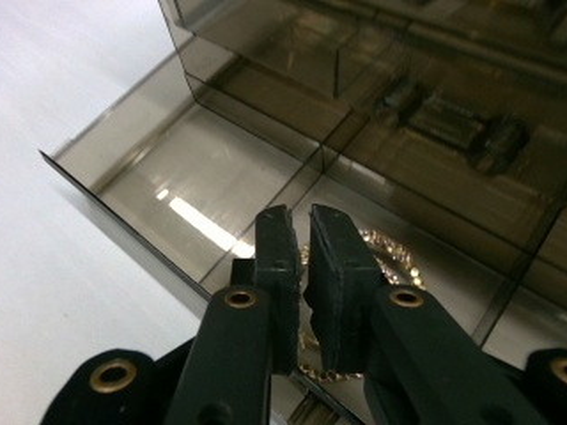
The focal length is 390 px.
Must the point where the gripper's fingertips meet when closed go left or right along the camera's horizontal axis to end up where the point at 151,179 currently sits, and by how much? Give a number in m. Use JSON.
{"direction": "left", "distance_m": 0.060}

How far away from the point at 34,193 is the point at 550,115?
0.614ft

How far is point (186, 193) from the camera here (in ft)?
0.51

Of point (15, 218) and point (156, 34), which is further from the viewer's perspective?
point (156, 34)

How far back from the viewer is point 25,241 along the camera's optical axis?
0.504 ft

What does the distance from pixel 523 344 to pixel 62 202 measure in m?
0.18

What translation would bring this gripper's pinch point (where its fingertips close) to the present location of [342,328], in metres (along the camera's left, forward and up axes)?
(-0.008, -0.036, -0.016)

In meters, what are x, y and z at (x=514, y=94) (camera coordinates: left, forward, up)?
(-0.049, 0.083, 0.025)

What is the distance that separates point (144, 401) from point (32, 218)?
0.14 meters

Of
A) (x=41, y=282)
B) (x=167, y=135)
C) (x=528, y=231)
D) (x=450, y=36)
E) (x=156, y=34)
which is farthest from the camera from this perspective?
(x=156, y=34)

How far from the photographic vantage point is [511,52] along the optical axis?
0.252ft

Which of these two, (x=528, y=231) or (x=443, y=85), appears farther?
(x=528, y=231)

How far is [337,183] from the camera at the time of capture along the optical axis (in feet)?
0.49

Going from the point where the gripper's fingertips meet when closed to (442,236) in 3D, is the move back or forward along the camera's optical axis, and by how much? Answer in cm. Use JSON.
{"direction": "forward", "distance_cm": 2.1}

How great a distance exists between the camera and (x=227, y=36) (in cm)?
13.4

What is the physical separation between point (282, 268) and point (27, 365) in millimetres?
110

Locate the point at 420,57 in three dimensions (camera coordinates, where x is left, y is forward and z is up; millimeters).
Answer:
(-32, 91, 36)

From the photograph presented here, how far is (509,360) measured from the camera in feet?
0.38

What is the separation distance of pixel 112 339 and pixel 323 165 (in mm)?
98

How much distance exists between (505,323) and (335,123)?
82 millimetres

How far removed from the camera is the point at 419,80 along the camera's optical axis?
96 millimetres

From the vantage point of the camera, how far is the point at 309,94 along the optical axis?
13.1 centimetres

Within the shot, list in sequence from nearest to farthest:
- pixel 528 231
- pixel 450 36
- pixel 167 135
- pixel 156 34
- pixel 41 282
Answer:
pixel 450 36
pixel 528 231
pixel 41 282
pixel 167 135
pixel 156 34

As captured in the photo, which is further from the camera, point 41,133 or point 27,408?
point 41,133

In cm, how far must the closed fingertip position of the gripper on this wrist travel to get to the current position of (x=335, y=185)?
4.4

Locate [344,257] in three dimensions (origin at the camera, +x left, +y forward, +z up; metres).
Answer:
(-0.012, 0.078, -0.009)

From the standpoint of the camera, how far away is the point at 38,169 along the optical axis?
0.571ft
